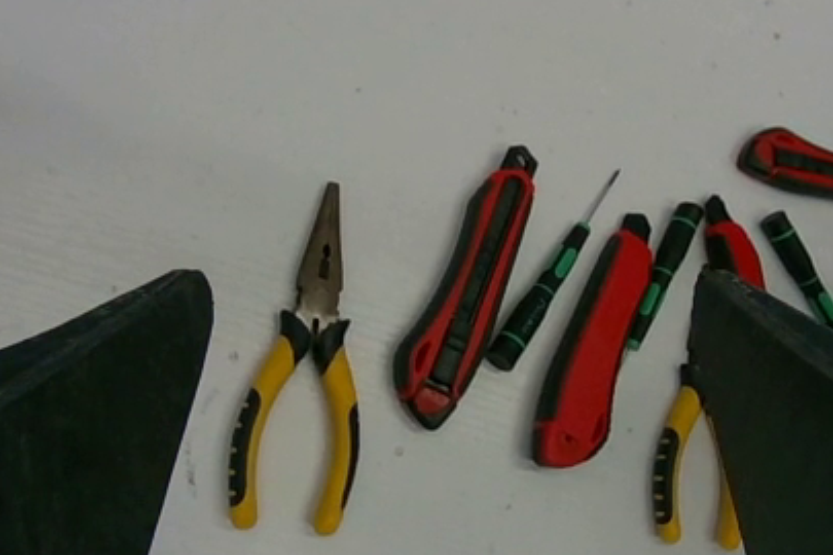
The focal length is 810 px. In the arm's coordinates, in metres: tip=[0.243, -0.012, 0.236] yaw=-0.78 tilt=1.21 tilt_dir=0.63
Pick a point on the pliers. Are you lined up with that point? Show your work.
Pliers: at (313, 329)
Spot straight below the gripper: (258, 378)
Gap right in the picture: about 0.023 m
Gap up in the picture: about 0.023 m
Picture right, in the arm's axes = (cos(yaw), sin(yaw)) = (cos(-0.78), sin(-0.78)) = (0.711, -0.703)
Picture up, in the arm's axes = (-sin(yaw), cos(yaw)) = (0.703, 0.711)
Move = gap right * picture right + gap up * picture up = 0.023 * (0.711, -0.703) + 0.023 * (0.703, 0.711) = (0.033, 0.000) m
Goal = tip + move = (0.243, -0.012) + (0.033, 0.000) = (0.276, -0.012) m
Distance to move = sqrt(0.033^2 + 0.000^2) = 0.033 m
Lined up (within 0.02 m)? 0.033 >= 0.02, so no
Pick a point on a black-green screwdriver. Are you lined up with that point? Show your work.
Black-green screwdriver: at (523, 321)
Spot straight below the gripper: (258, 378)
Gap right in the picture: about 0.133 m
Gap up in the picture: about 0.033 m
Picture right, in the arm's axes = (cos(yaw), sin(yaw)) = (cos(-0.78), sin(-0.78)) = (0.711, -0.703)
Picture up, in the arm's axes = (-sin(yaw), cos(yaw)) = (0.703, 0.711)
Move = gap right * picture right + gap up * picture up = 0.133 * (0.711, -0.703) + 0.033 * (0.703, 0.711) = (0.118, -0.070) m
Goal = tip + move = (0.243, -0.012) + (0.118, -0.070) = (0.361, -0.082) m
Distance to move = sqrt(0.118^2 + (-0.070)^2) = 0.137 m
Lined up (within 0.02 m)? 0.137 >= 0.02, so no
